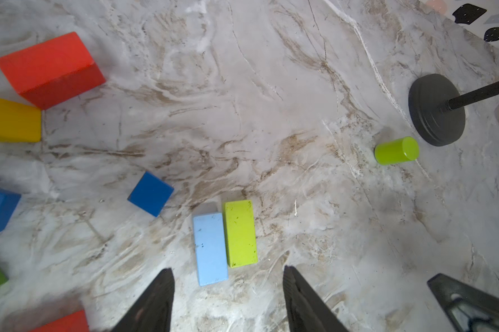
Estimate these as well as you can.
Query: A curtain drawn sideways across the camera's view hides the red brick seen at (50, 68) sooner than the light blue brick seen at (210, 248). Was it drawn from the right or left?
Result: Left
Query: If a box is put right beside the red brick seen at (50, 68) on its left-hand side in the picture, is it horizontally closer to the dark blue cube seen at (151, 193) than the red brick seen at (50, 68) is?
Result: No
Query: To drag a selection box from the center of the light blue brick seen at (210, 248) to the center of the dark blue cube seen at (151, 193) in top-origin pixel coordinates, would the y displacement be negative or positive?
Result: Negative
